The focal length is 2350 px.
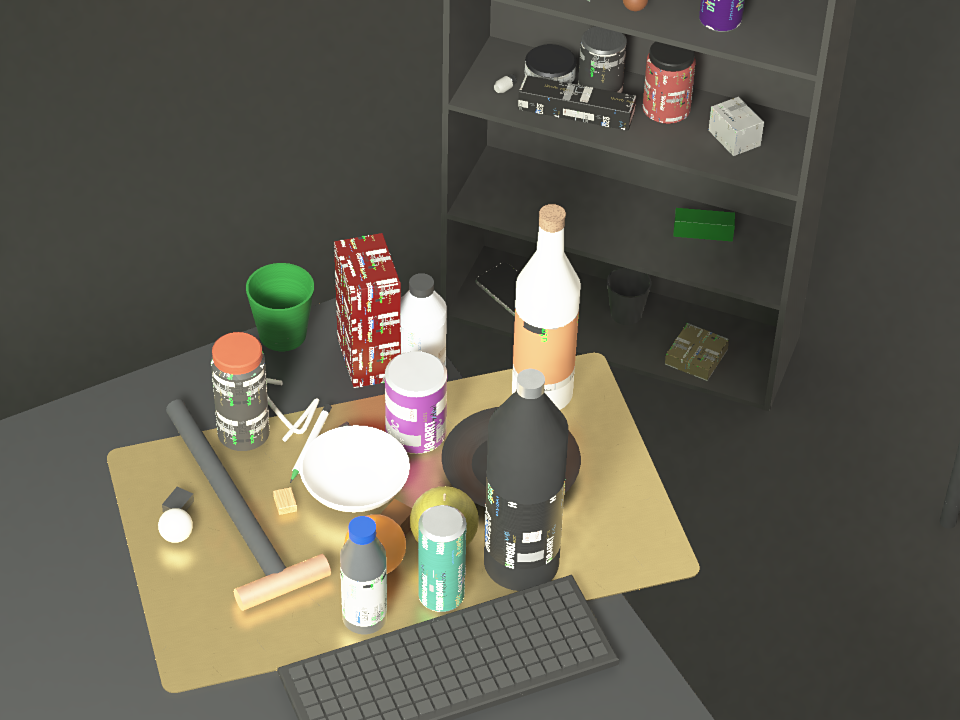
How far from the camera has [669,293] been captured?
4240mm

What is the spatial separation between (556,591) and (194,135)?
2.079m

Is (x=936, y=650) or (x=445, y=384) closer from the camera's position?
(x=445, y=384)

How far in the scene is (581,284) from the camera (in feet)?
13.990

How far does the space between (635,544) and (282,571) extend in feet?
1.361

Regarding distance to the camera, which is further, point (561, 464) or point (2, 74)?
point (2, 74)

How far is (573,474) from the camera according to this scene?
2.810 m

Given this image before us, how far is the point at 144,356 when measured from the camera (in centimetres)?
413.4

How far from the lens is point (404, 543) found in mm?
2698

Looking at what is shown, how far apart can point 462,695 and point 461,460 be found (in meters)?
0.348

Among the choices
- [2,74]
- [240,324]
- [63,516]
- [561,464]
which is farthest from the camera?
[2,74]

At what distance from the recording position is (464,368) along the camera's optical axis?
4129 millimetres

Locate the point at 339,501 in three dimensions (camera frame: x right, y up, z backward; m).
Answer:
(-0.167, -0.168, -2.788)

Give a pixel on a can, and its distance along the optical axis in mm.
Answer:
(441, 558), 2608 mm

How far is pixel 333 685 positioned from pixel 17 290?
1847 mm

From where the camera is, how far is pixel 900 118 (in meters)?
4.616

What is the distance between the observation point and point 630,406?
4.074 meters

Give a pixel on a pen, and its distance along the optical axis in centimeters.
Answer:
(312, 437), 285.0 centimeters

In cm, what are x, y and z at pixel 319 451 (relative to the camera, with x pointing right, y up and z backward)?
(-19.2, -11.0, -282.0)
